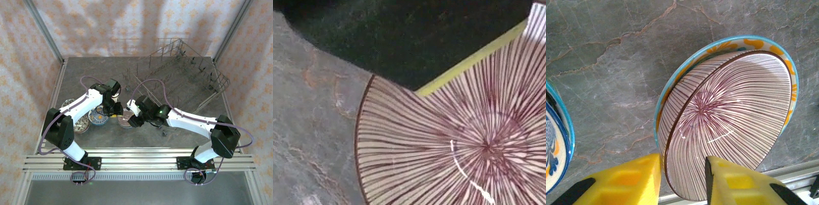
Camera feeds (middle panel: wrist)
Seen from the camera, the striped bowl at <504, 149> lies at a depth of 185 millimetres.
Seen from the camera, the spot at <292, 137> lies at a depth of 251 millimetres.
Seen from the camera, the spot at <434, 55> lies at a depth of 96 millimetres.
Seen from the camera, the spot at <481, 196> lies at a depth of 179 millimetres.
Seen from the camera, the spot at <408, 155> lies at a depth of 181 millimetres.
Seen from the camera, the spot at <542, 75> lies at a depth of 173 millimetres.
